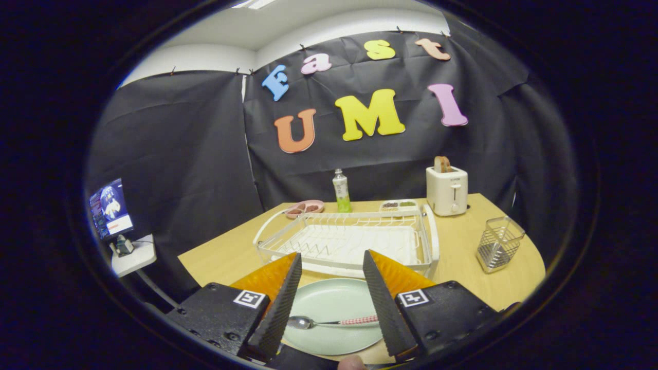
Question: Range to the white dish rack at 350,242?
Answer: Roughly 17in from the viewpoint.

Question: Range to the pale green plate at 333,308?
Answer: Roughly 8in from the viewpoint.

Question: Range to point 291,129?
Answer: Roughly 40in from the viewpoint.

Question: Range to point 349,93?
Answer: Roughly 33in from the viewpoint.

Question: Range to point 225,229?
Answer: Roughly 37in from the viewpoint.

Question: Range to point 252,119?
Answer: Roughly 42in from the viewpoint.

